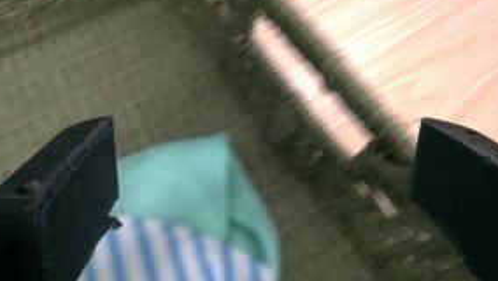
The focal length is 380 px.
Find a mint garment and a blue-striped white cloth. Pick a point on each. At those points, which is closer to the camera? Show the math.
Mint garment: pixel (186, 185), depth ≈ 20.4 cm
Blue-striped white cloth: pixel (165, 276), depth ≈ 17.8 cm
Compare the depths: 17.8 < 20.4
Closer to the camera: blue-striped white cloth
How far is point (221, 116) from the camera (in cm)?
25.6
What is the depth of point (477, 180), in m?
0.075
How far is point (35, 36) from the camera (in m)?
0.275
